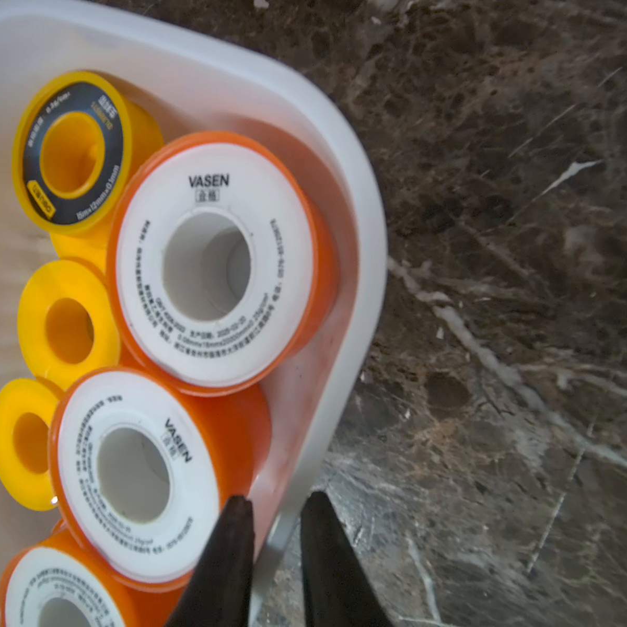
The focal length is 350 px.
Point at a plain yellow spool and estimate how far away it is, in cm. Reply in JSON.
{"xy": [25, 403], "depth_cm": 16.1}
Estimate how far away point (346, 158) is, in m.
0.08
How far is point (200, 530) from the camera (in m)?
0.11
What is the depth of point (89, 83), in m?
0.12
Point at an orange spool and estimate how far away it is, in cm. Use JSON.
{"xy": [60, 589], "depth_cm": 13.1}
